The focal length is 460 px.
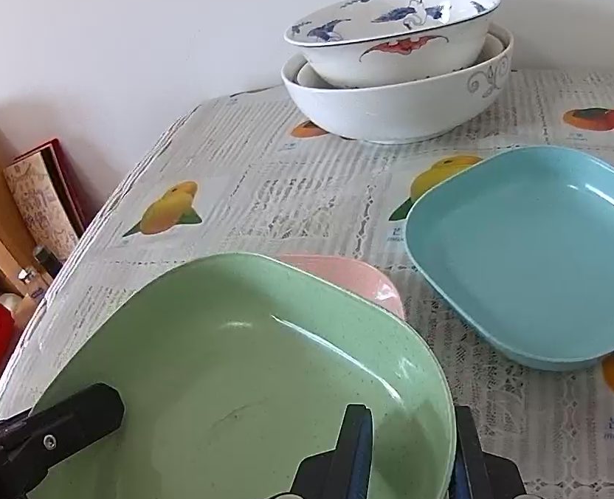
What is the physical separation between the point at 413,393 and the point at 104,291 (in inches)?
11.71

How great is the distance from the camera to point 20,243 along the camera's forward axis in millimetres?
757

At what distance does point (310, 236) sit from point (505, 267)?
131mm

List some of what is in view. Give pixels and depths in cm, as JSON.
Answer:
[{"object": "blue plate", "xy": [554, 252], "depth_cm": 22.9}, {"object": "pink plate", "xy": [377, 278], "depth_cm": 22.0}, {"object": "green square plate", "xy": [237, 370], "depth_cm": 16.5}]

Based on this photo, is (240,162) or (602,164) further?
(240,162)

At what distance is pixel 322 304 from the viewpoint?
15.1cm

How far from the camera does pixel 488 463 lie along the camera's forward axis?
0.085 meters

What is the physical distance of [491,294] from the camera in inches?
8.80

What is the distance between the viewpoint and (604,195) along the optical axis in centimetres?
23.5

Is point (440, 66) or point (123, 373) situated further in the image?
point (440, 66)

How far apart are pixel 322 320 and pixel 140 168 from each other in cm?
40.7

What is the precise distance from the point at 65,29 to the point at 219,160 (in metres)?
0.402

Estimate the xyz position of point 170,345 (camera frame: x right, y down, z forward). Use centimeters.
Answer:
(-5.7, 3.7, 17.9)

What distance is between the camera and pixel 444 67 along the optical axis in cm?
31.0

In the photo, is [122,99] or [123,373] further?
[122,99]

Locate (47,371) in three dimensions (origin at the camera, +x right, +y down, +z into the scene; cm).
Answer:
(-20.6, 8.4, 30.3)

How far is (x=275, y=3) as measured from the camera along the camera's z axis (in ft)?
1.551

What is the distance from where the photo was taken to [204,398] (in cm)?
16.3
